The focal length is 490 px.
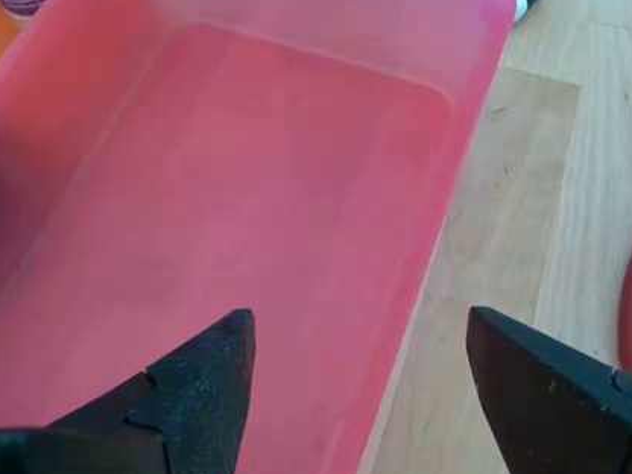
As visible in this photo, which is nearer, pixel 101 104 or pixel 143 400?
pixel 143 400

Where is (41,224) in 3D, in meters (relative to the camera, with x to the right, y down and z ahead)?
(-0.133, -0.006, 0.237)

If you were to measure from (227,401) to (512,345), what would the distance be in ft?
0.165

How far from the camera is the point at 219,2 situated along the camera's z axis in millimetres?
268

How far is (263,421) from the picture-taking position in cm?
20.3

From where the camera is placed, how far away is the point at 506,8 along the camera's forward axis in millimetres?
201

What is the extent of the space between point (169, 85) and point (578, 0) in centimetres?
23.5

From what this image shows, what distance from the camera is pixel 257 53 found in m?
0.273

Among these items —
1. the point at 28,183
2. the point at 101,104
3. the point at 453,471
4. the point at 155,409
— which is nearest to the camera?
the point at 155,409

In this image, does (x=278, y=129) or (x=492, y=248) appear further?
(x=278, y=129)

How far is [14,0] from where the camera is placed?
0.251m

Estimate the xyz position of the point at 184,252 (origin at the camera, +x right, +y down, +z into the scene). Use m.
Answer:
(-0.062, 0.008, 0.232)

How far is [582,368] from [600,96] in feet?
0.750

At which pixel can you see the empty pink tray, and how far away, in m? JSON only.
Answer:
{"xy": [204, 219], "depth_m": 0.238}

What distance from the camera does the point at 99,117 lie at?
253mm

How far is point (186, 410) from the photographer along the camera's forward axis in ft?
0.215

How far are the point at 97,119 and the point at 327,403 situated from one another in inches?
7.14

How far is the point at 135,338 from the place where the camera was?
0.218 meters
